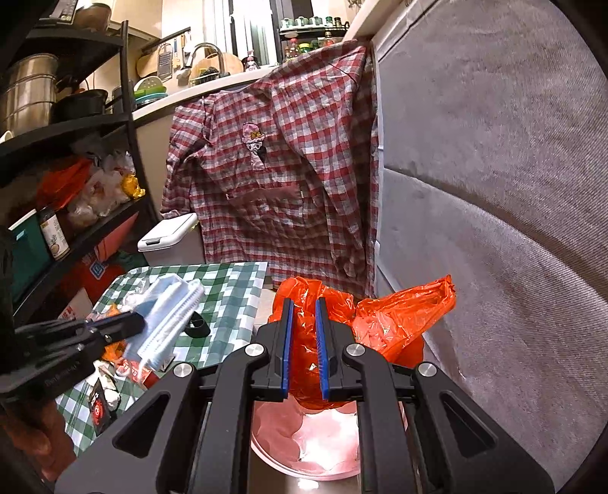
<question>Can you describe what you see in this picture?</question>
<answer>My gripper is at an orange plastic bag above a pink basin in a cluttered kitchen, with a checked garment hanging below the counter, a table with a green and white checked cloth, and dark shelves on the left.</answer>
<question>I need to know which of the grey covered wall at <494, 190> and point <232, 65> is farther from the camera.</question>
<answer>point <232, 65></answer>
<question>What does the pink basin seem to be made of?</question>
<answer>It seems to be made of plastic.</answer>
